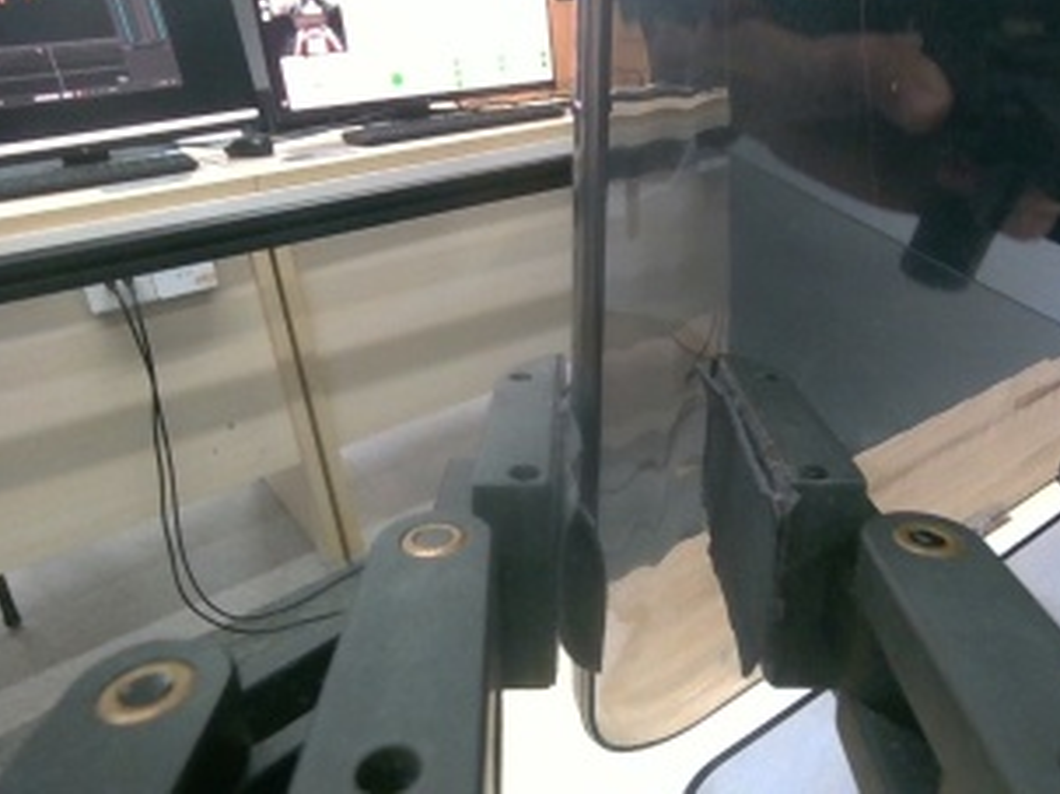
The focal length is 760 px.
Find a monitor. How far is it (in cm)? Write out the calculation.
Pixel: (397, 33)
Endpoints: (260, 40), (550, 40)
Apparent span = 550 - 260 = 290 px
Physical span: about 58.9 cm
Depth = focal length * physical span / apparent span = 760 * 58.9 / 290 = 154.4 cm
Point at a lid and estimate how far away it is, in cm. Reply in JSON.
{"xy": [914, 148], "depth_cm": 14.7}
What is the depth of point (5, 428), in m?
1.033
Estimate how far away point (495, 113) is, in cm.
149.2
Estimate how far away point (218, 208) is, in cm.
89.5
